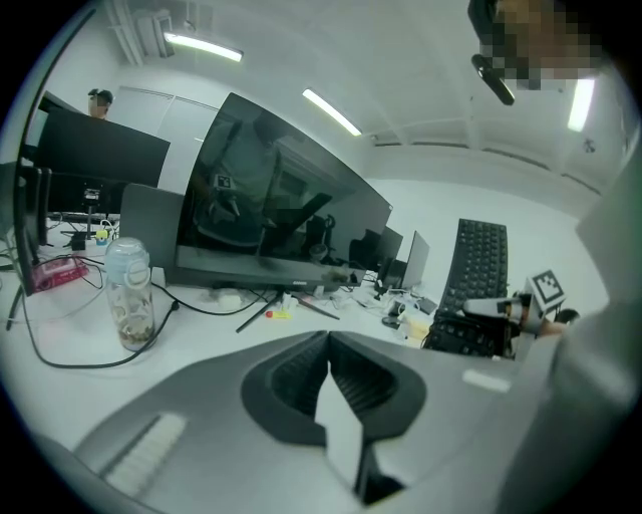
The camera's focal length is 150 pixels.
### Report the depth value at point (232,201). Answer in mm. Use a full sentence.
The range from the camera to point (232,201) is 253 millimetres.

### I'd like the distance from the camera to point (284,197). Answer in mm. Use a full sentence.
In this image, the depth of point (284,197) is roughly 313 millimetres.

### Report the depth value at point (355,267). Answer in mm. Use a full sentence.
The camera is separated from point (355,267) by 568 millimetres.

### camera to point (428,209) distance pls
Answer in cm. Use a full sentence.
Point (428,209) lies at roughly 229.0 centimetres from the camera.

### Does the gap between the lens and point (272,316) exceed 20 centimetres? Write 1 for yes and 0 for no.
1

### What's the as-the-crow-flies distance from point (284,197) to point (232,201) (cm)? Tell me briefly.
Straight-line distance, point (284,197) to point (232,201): 10.9 centimetres.

